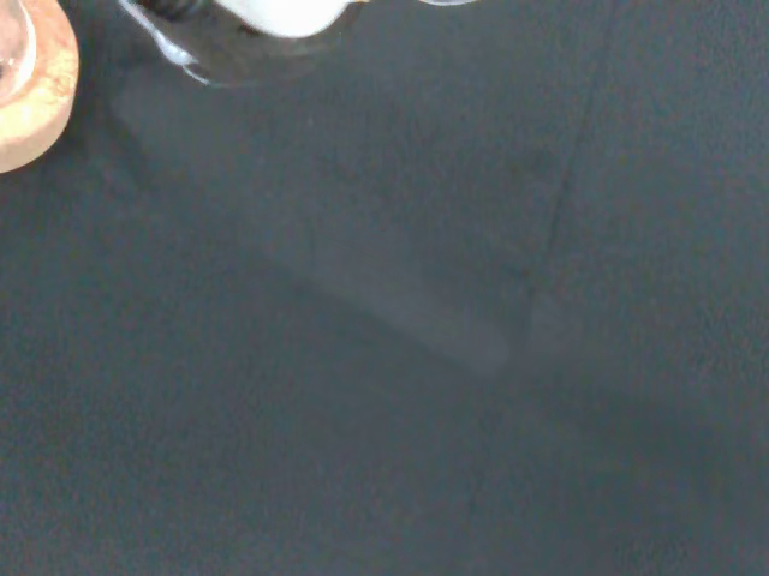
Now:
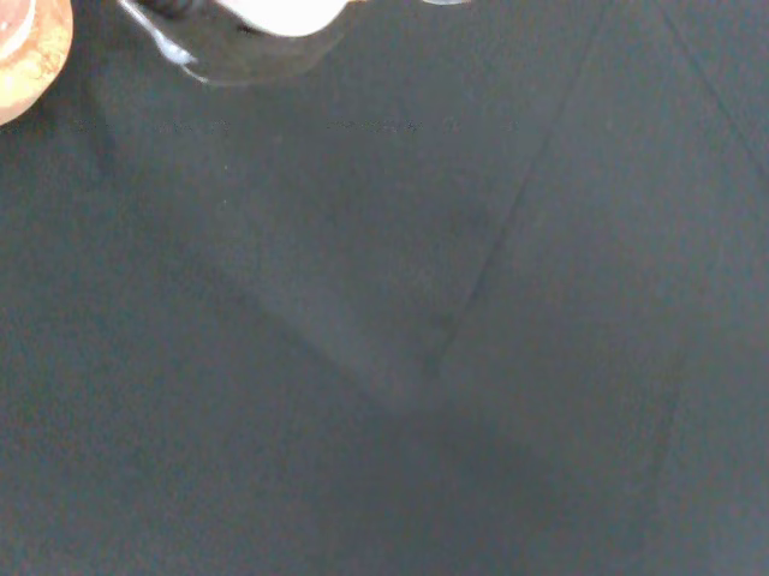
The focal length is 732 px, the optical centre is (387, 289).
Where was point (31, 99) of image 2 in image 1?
[52, 125]
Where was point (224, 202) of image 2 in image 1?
[264, 193]
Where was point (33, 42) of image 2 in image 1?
[41, 70]
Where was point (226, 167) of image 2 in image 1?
[260, 159]
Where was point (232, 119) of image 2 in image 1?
[258, 111]
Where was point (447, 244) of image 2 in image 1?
[509, 195]
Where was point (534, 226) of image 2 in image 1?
[604, 159]
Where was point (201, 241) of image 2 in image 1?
[249, 236]
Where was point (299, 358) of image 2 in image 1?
[372, 336]
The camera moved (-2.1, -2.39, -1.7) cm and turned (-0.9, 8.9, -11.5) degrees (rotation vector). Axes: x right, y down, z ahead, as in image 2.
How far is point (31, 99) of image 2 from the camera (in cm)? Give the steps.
Same point in image 1: (52, 125)
Lens distortion: small
Without the rotation = (52, 125) rotated by (0.9, -8.9, 11.5) degrees = (-52, 17)
Disparity in x = -52 − 31 = -83 px
Pixels from centre = -52 − 387 = -439 px
Depth = (focal length × move right − pixels from centre × move ahead) / disparity = (732 × (-2.1) − (-439) × (-1.7)) / (-83) = (-1537.2 − 746.3) / (-83) = -2283.5 / (-83) = 27.5 cm
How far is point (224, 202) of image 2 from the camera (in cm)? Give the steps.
Same point in image 1: (264, 193)
Lens distortion: small
Without the rotation = (264, 193) rotated by (0.9, -8.9, 11.5) degrees = (167, 142)
Disparity in y = 142 − 202 = -60 px
Pixels from centre = 142 − 289 = -147 px
Depth = (focal length × move down − pixels from centre × move ahead) / disparity = (732 × (-2.39) − (-147) × (-1.7)) / (-60) = (-1749.48 − 249.9) / (-60) = -1999.38 / (-60) = 33.3 cm
